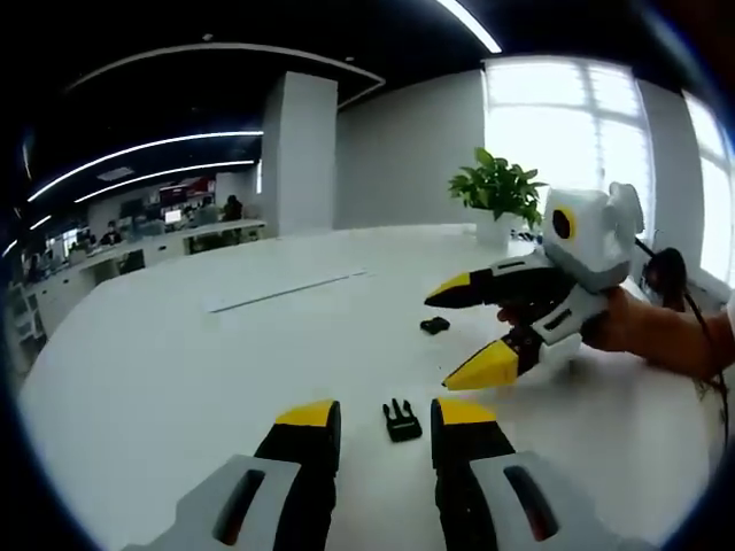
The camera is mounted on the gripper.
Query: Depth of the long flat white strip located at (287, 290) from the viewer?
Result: 0.349 m
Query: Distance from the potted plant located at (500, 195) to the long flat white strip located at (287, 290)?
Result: 0.730 m
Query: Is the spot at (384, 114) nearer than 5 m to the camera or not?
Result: yep
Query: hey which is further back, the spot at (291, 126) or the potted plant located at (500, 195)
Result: the spot at (291, 126)
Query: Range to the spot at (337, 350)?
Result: 0.211 m
